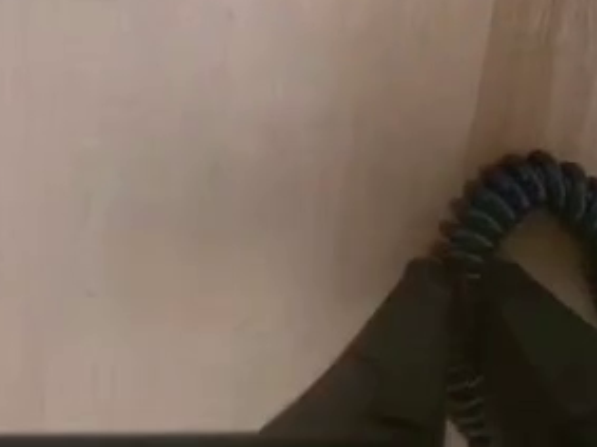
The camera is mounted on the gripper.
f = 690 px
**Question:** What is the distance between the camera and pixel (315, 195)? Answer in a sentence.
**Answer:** Its depth is about 0.11 meters.

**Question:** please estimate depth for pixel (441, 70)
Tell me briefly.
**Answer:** 0.10 meters from the camera.

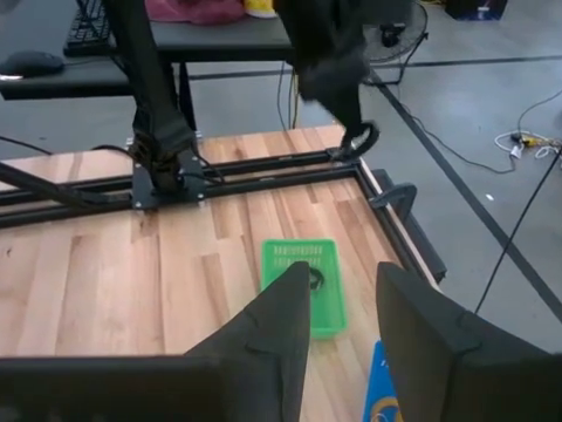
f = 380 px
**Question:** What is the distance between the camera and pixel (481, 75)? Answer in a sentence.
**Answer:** Its depth is about 2.99 meters.

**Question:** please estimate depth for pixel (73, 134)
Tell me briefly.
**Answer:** 2.16 meters from the camera.

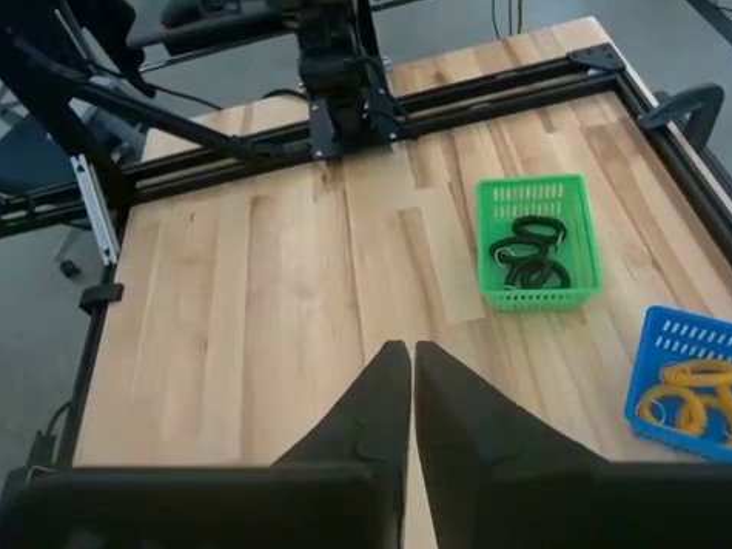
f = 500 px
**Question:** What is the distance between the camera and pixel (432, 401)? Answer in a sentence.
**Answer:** Its depth is about 0.08 meters.

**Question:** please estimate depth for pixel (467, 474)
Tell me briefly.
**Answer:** 0.07 meters from the camera.

